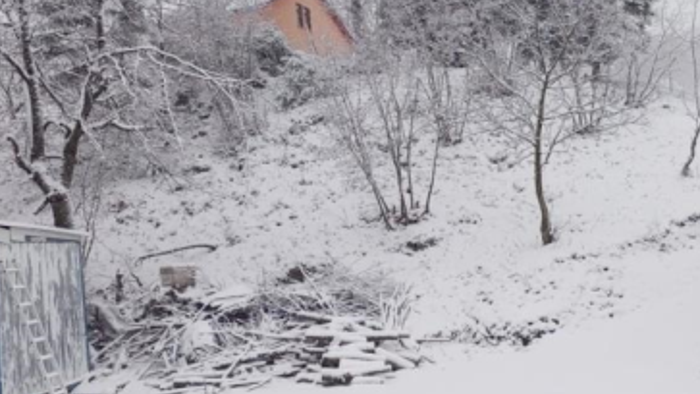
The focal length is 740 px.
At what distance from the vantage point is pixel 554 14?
2244 centimetres

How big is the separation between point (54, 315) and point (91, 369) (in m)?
1.78

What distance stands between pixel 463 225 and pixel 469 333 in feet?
17.6

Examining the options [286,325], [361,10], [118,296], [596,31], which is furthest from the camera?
[361,10]

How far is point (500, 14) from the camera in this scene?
25648mm

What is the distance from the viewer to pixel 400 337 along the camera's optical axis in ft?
47.7

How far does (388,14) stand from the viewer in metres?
25.7

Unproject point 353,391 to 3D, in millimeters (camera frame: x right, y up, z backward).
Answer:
(84, -3266, -12504)

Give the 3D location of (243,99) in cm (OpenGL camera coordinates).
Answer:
(-375, 350, -2706)

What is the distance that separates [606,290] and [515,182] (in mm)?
6521

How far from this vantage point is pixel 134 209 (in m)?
23.9

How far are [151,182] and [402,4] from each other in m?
10.6

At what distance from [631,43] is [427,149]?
8.94m

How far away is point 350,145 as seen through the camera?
20837 mm

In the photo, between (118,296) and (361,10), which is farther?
(361,10)

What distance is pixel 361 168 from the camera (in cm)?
2162

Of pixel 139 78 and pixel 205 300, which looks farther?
pixel 139 78

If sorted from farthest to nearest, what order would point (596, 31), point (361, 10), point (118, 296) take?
point (361, 10)
point (596, 31)
point (118, 296)

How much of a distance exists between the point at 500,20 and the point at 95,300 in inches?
629

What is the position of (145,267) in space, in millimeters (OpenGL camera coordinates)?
(-5536, -1927, -20939)

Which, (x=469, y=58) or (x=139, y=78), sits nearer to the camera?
(x=139, y=78)

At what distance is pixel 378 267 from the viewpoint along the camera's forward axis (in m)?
18.9

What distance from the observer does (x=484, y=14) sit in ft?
78.6
